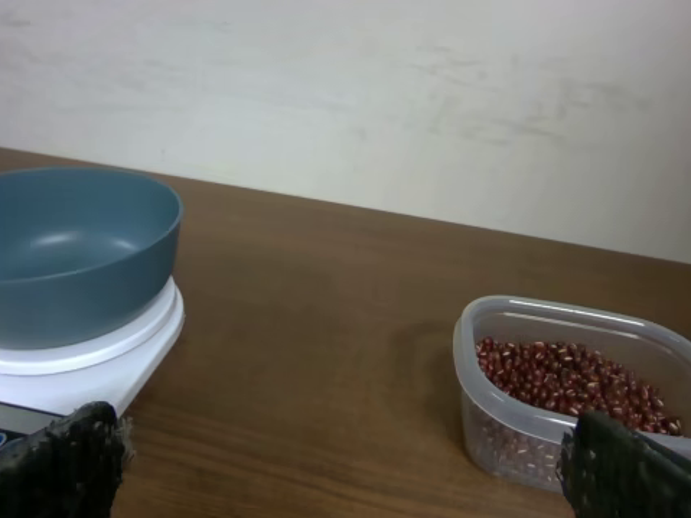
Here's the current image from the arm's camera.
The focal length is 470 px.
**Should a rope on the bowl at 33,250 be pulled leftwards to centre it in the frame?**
no

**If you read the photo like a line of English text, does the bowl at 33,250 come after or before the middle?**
before

